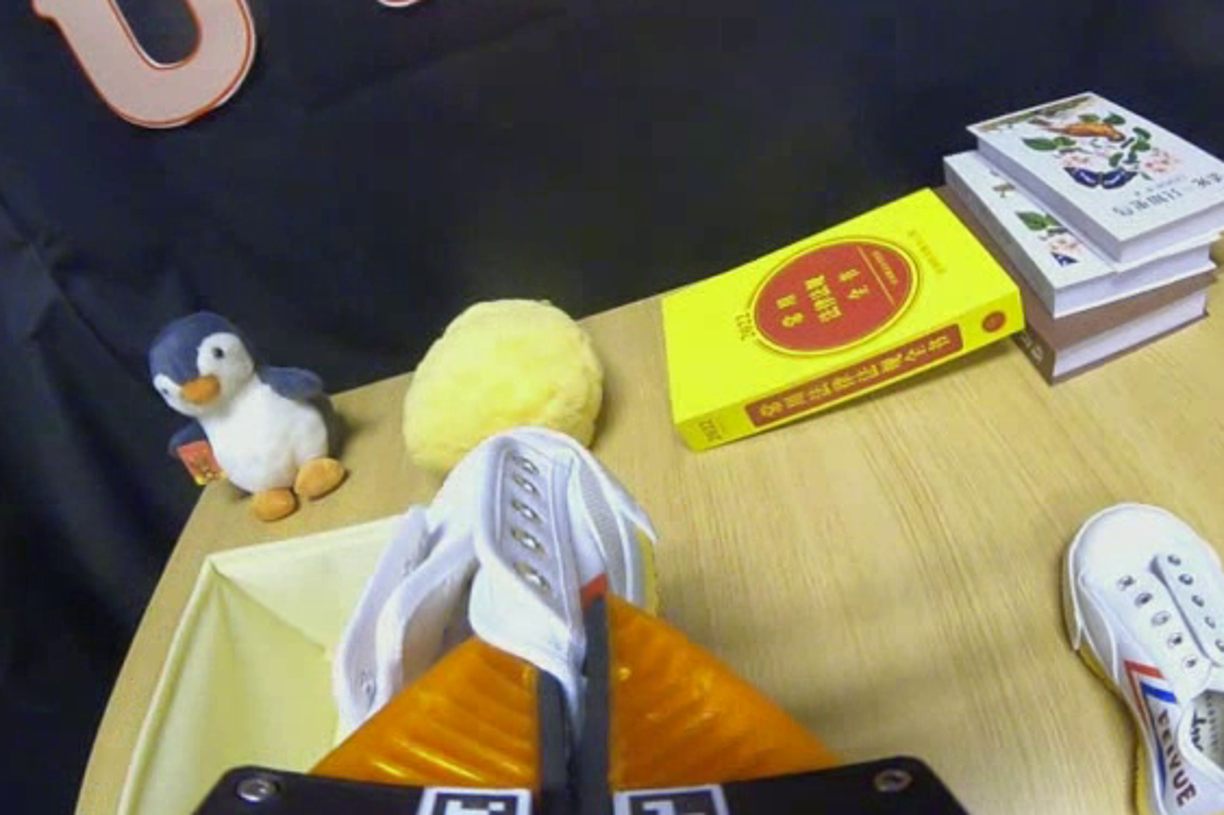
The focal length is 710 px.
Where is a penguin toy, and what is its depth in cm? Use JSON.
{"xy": [242, 407], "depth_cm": 59.4}
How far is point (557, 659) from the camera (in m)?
0.109
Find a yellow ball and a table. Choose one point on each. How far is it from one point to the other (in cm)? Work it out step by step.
Yellow ball: at (503, 370), depth: about 50.4 cm
Table: at (918, 518), depth: about 38.1 cm
Offset across the image: about 27.7 cm
Depth offset = 50.4 - 38.1 = 12.3 cm
Straight-line distance = sqrt(offset across the image^2 + depth offset^2) = sqrt(27.7^2 + 12.3^2) = 30.3 cm
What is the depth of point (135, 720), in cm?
41.4
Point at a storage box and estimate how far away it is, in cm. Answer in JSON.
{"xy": [238, 679], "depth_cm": 32.0}
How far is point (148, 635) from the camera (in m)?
0.519
